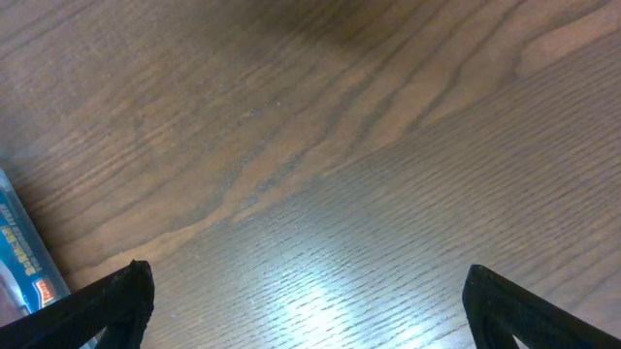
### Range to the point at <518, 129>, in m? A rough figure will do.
0.21 meters

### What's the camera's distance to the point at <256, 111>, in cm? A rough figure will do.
23 centimeters

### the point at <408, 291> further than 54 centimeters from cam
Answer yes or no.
no

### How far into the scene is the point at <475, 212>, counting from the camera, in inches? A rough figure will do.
9 inches

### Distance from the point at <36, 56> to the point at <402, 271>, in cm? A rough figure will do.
32 centimeters

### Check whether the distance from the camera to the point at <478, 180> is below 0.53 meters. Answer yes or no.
yes

